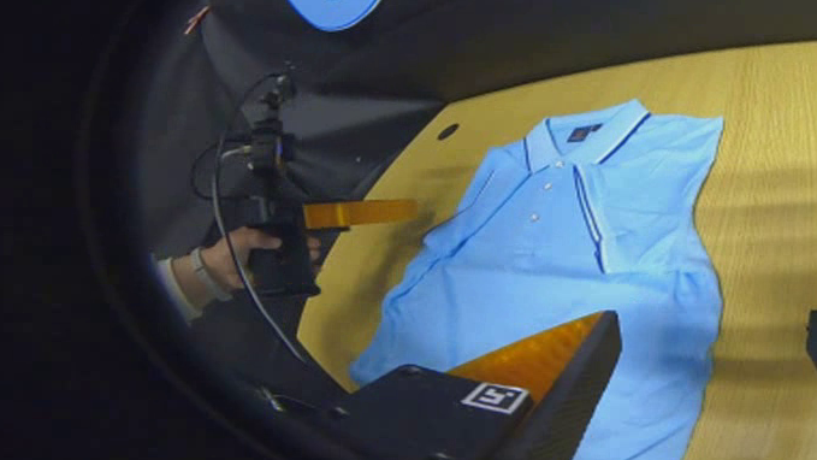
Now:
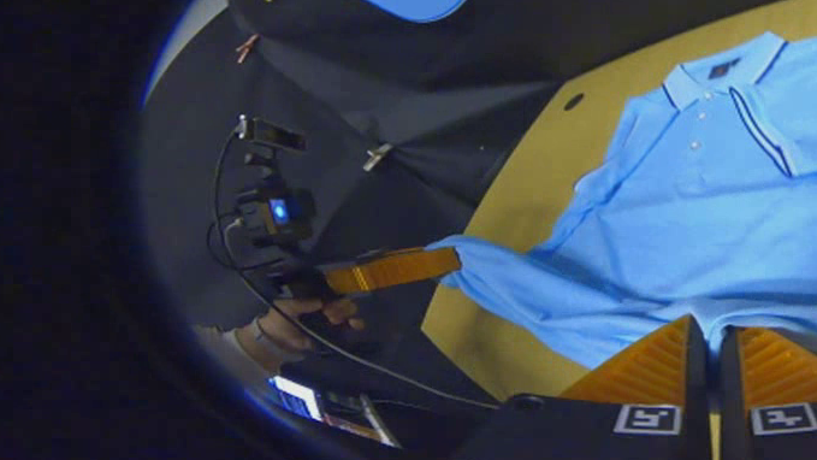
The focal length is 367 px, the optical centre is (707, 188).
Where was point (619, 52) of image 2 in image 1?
[497, 84]
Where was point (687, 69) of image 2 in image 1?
[552, 125]
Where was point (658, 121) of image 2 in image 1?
[510, 180]
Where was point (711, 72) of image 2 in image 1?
[572, 134]
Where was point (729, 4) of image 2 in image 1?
[606, 55]
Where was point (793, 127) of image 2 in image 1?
[621, 218]
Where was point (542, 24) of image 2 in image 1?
[434, 47]
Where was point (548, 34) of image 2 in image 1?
[438, 57]
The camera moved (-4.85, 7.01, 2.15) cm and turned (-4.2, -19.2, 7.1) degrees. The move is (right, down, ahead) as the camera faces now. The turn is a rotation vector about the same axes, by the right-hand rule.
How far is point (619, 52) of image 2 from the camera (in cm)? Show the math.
Match in image 1: (497, 84)
Lens distortion: too large to triangulate
Estimated depth ≈ 67.5 cm
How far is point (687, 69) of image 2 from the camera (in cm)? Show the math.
Match in image 1: (552, 125)
Lens distortion: too large to triangulate
Estimated depth ≈ 47.8 cm
